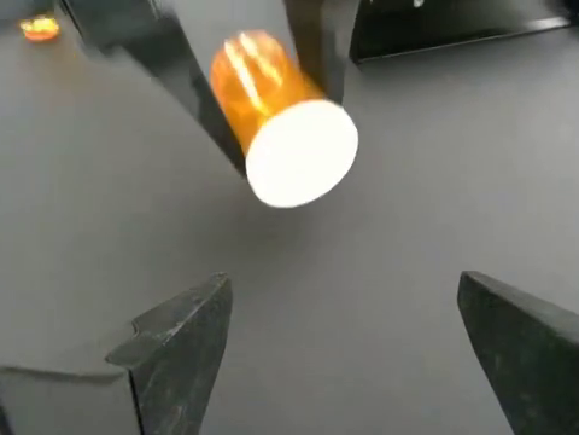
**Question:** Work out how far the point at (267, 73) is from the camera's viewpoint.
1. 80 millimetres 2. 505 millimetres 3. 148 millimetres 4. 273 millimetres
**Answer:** 3. 148 millimetres

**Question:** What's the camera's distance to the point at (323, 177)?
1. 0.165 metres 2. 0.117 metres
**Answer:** 1. 0.165 metres

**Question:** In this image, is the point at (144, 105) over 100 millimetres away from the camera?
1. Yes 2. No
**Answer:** 1. Yes

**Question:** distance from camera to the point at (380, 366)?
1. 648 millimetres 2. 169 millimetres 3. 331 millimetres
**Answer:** 2. 169 millimetres

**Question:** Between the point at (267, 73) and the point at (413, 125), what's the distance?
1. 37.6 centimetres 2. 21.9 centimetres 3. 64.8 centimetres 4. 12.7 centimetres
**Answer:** 4. 12.7 centimetres

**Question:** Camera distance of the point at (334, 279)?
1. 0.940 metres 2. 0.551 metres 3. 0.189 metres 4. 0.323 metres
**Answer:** 3. 0.189 metres

